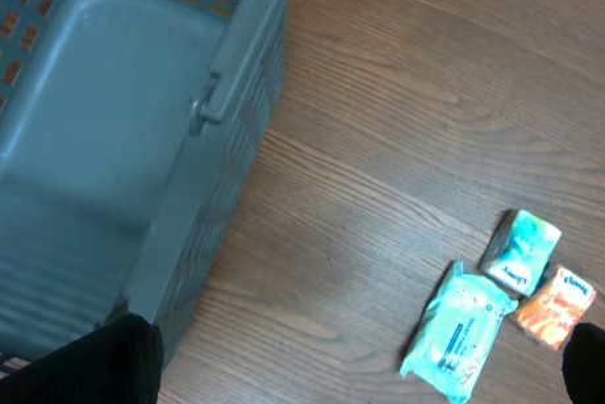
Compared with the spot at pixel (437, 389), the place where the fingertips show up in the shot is higher.
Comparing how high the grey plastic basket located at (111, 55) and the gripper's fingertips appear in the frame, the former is higher.
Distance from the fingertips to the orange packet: 38.9 cm.
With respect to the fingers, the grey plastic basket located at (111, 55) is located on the left.
